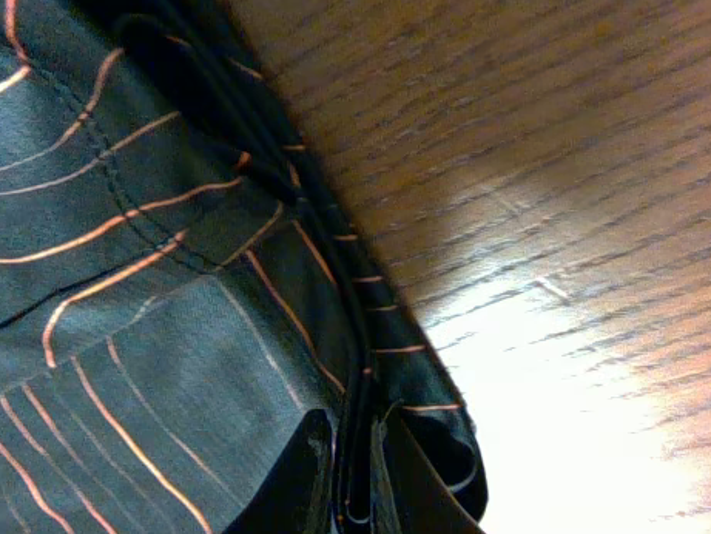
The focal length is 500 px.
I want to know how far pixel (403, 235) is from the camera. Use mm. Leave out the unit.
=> 91
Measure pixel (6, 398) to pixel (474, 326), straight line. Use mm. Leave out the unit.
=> 117
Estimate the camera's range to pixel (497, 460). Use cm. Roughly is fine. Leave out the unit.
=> 11
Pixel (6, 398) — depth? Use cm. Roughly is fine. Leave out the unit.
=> 12
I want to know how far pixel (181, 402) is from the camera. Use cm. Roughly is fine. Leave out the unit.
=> 12
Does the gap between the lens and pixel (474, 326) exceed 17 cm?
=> No.
